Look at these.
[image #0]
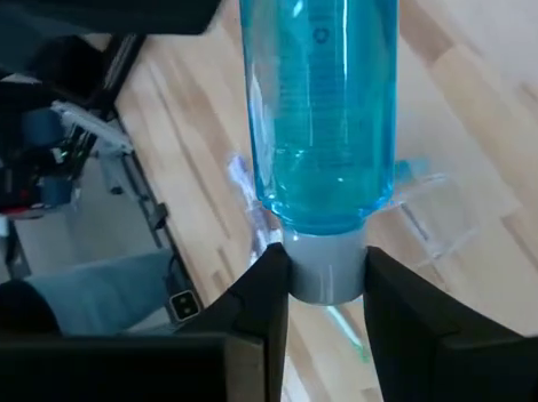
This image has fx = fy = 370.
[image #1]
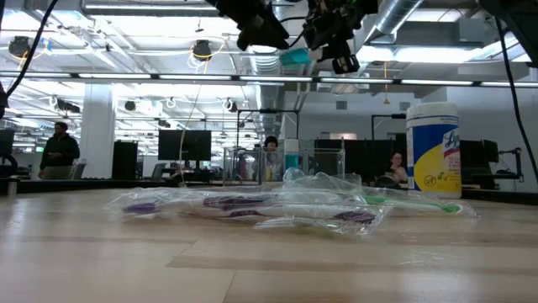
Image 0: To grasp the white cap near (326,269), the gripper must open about 1.9 cm.
